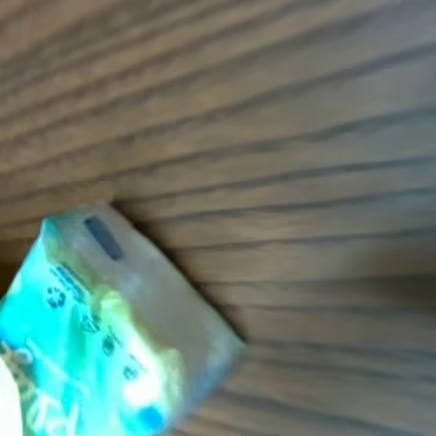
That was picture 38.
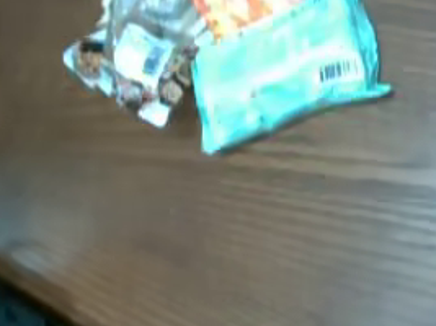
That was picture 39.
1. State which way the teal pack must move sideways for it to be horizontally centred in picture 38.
Right
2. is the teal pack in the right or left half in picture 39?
Right
